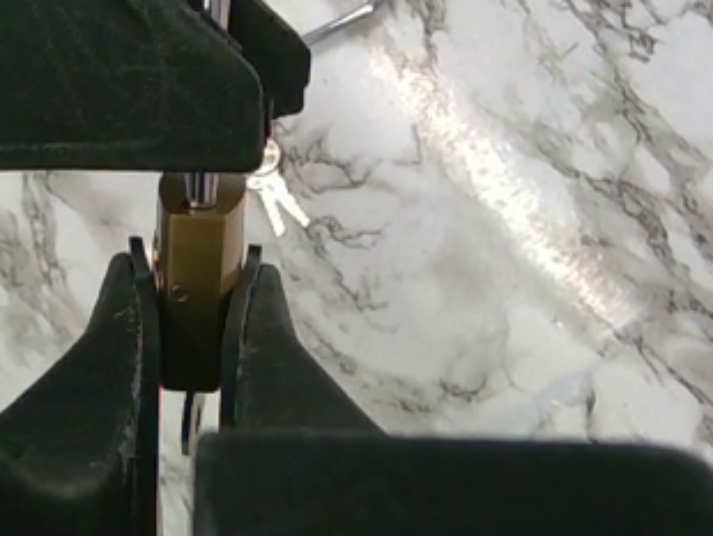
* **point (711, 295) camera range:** 370 mm
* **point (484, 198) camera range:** 396 mm
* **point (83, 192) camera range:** 445 mm
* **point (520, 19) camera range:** 403 mm
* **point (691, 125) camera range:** 380 mm
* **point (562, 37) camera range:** 397 mm
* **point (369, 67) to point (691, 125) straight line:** 139 mm
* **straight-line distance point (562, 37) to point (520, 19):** 20 mm
